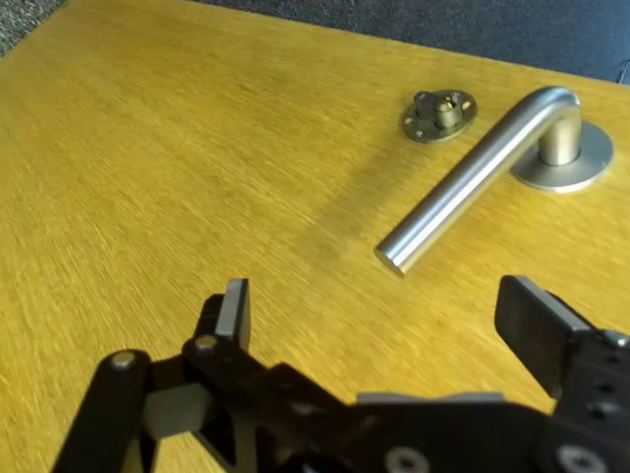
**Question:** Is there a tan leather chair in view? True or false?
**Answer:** false

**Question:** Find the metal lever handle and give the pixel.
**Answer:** x=470, y=175

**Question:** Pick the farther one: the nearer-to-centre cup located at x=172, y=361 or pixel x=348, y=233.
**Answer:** I'd need a view that shows the nearer-to-centre cup, and this one doesn't.

